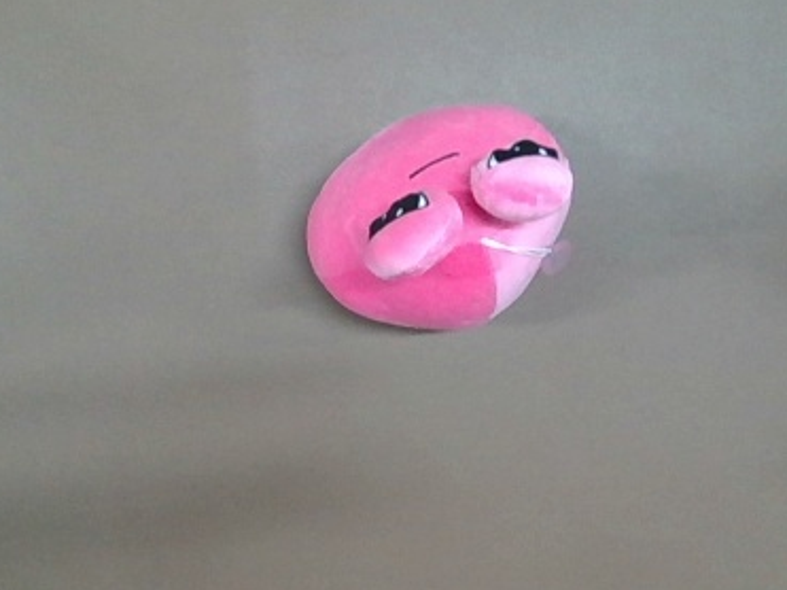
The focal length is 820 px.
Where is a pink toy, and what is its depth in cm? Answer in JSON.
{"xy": [431, 228], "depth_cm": 45.8}
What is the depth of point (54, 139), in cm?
63.3
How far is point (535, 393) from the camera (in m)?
0.672
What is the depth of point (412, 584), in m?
0.698
